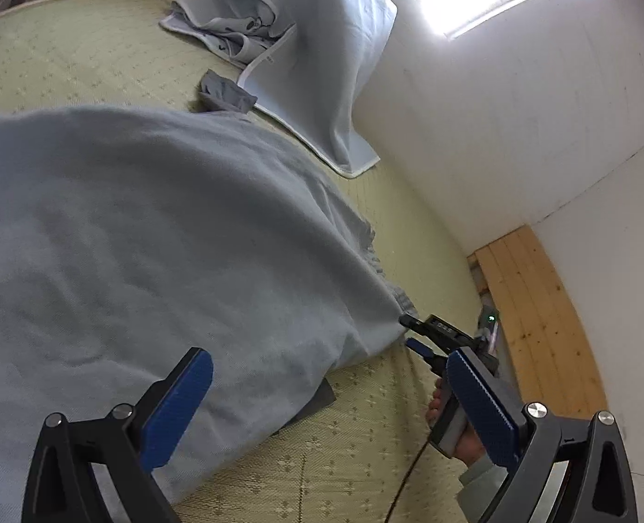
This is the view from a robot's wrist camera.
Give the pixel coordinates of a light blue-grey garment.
(x=157, y=244)
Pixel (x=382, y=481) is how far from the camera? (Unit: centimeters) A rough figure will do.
27 cm
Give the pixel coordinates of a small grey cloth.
(x=226, y=93)
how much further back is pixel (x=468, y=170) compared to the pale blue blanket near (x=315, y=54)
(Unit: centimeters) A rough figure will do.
62 cm
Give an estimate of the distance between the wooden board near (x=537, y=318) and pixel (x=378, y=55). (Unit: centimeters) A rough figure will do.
131 cm
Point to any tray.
not in frame
